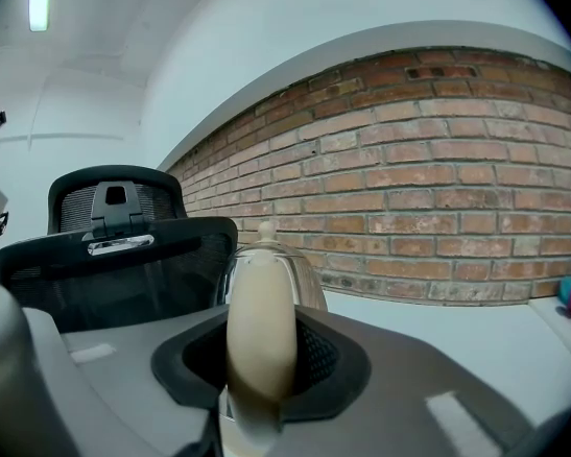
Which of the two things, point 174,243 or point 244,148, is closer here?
point 174,243

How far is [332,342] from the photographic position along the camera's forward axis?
6.1 cm

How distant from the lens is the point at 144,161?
1193 millimetres

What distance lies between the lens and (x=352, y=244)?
17.65 inches

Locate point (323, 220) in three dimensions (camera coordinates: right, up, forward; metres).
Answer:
(0.116, 0.024, 0.489)

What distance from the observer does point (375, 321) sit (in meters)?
0.327

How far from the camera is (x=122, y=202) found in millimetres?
156

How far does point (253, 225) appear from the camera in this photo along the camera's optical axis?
65.5cm

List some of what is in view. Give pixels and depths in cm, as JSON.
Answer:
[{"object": "handle", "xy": [261, 320], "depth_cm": 7.4}]

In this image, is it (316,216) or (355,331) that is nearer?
(355,331)

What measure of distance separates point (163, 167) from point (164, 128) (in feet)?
1.039

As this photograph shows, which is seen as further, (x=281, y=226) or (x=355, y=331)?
(x=281, y=226)

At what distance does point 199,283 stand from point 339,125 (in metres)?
0.571

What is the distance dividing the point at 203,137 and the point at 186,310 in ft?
2.688

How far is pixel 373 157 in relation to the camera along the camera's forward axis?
1.268 feet

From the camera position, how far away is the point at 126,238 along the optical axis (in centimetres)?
15.0

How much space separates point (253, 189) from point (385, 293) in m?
0.590

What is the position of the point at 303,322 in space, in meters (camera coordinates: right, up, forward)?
(0.011, -0.052, 0.080)
